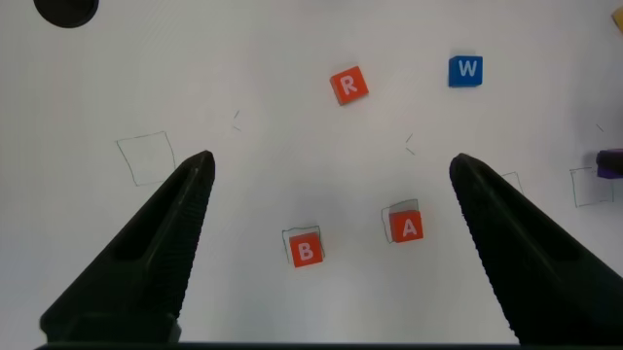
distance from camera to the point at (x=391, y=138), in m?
roughly 0.338 meters
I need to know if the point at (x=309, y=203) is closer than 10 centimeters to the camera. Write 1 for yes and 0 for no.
0
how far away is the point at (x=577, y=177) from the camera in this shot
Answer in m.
roughly 0.362 meters
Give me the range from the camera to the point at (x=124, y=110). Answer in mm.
roughly 312 millimeters
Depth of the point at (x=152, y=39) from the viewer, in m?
roughly 0.311 meters
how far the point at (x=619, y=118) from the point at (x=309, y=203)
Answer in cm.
roughly 37.5 centimeters
